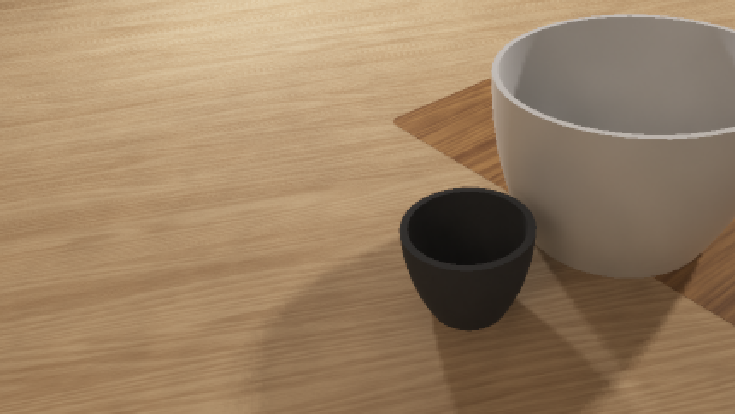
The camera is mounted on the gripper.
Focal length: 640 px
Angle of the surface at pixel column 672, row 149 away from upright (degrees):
1°
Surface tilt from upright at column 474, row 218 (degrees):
8°
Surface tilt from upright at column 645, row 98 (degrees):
11°
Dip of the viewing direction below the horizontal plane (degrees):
35°
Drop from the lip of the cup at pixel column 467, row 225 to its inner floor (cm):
5.6 centimetres
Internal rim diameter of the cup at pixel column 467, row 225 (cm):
6.6 centimetres
